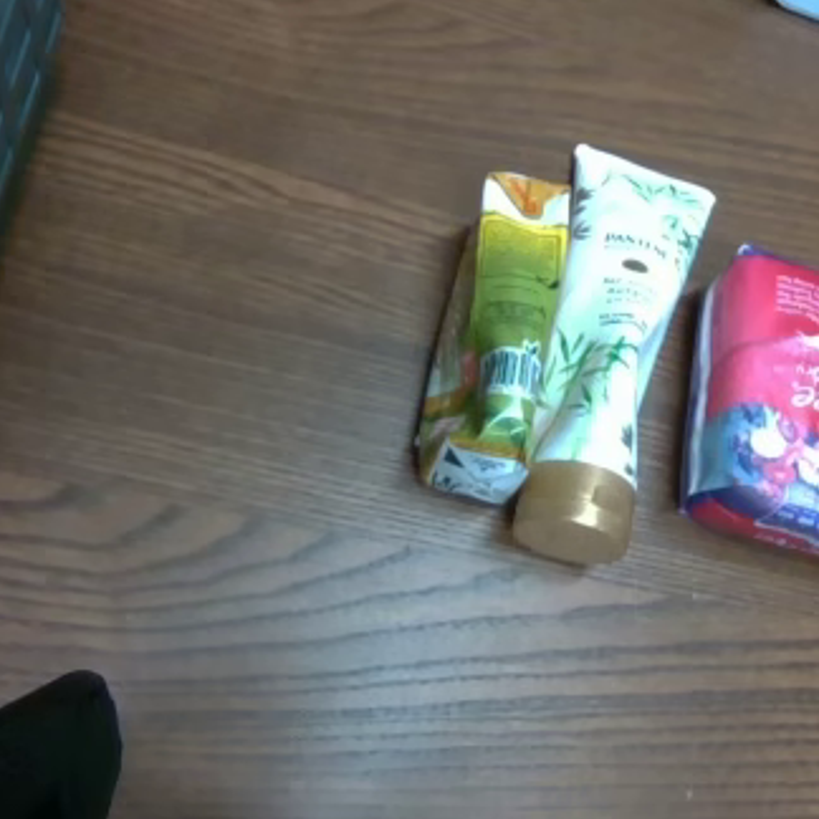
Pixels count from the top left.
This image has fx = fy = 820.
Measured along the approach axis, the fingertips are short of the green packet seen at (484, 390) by 213 millimetres.
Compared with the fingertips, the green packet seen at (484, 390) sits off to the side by 18 millimetres to the left.
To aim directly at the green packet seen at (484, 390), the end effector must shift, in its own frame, down.
